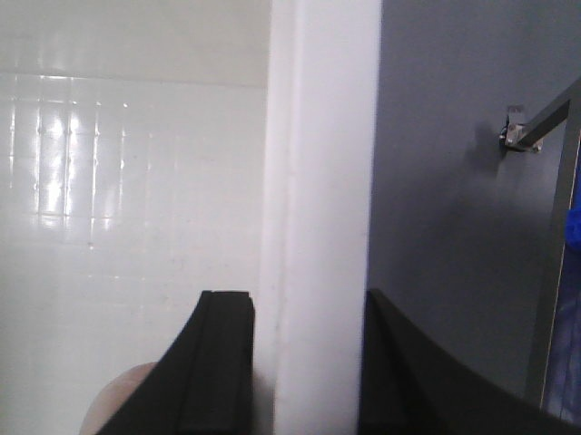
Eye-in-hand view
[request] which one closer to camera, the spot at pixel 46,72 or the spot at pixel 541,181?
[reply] the spot at pixel 46,72
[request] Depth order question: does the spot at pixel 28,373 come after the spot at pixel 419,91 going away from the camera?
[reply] no
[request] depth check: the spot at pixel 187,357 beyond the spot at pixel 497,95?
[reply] no
